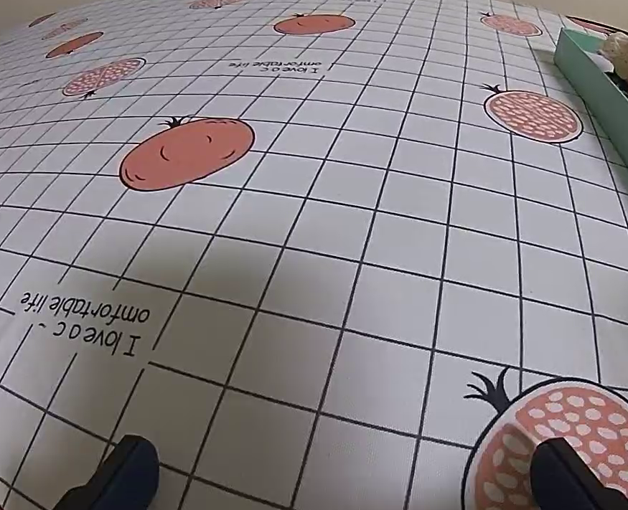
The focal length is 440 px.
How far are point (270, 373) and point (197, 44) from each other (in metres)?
0.318

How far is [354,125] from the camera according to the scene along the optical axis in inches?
8.78

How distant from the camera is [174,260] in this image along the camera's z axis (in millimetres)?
163

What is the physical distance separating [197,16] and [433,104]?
30.9 centimetres

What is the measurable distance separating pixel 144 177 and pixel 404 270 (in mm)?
133

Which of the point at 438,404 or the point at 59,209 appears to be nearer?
the point at 438,404

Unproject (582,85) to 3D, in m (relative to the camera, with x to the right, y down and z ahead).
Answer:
(0.186, -0.128, 0.255)

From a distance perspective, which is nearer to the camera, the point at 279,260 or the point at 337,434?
the point at 337,434

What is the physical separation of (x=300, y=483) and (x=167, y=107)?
23.3 cm

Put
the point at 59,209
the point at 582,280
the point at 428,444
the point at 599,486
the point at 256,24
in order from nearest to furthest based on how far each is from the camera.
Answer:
the point at 599,486
the point at 428,444
the point at 582,280
the point at 59,209
the point at 256,24

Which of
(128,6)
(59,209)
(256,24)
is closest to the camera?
(59,209)

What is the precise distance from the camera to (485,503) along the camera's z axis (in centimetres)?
9.6

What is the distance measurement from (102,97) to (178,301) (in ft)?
0.720

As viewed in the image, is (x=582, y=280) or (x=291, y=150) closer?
(x=582, y=280)

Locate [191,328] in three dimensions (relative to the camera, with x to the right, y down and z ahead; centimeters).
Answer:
(-4.1, 2.3, 14.0)

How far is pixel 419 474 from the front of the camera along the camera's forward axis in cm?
10.4

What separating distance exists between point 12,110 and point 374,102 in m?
0.310

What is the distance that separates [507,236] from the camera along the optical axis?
0.163 metres

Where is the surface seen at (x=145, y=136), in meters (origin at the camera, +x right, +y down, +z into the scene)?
(-0.095, -0.069, 0.232)

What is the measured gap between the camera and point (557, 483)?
8.1cm

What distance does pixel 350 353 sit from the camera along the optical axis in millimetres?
131

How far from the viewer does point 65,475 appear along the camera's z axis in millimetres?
106

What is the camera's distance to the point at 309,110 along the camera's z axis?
0.237m
